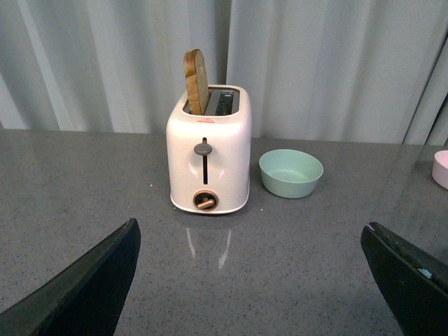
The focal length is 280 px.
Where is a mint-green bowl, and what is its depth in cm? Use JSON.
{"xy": [290, 173], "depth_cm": 57.9}
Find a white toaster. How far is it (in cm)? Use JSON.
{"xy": [209, 157], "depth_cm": 39.5}
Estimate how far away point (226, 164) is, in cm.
40.4
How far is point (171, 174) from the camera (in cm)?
43.9
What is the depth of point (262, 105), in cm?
69.7
